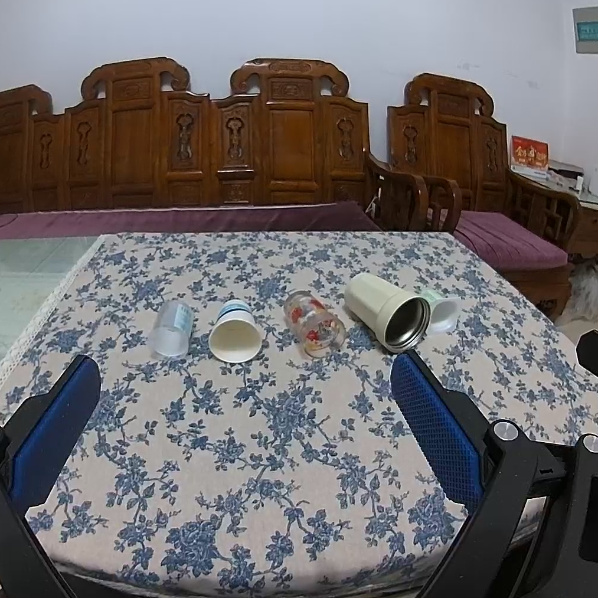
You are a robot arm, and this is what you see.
Input: How wide must the gripper open to fit around the white paper cup at (x=235, y=338)?
Output: The physical width of the white paper cup at (x=235, y=338) comes out to 7.0 cm.
Input: Find the depth of the white paper cup at (x=235, y=338).
Output: The depth of the white paper cup at (x=235, y=338) is 48.1 cm.
